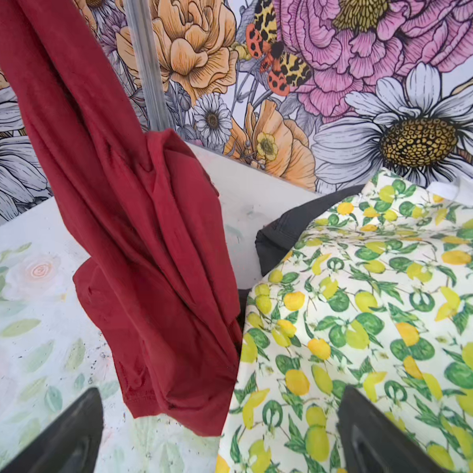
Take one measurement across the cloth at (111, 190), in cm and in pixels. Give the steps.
Actual size ≈ 9.9 cm
Endpoints: (62, 218), (189, 148)
Size in pixels = √((189 - 62)² + (218 - 148)²) = 145 px
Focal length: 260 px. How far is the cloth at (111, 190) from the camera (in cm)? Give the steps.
Distance from the camera = focal length · actual size / size in pixels = 260 · 9.9 / 145 = 17.8 cm
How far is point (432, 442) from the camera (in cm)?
22.7
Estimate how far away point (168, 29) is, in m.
0.618
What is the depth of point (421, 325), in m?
0.232
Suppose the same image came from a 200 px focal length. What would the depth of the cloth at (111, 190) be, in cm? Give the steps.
Distance from the camera = focal length · actual size / size in pixels = 200 · 9.9 / 145 = 13.7 cm
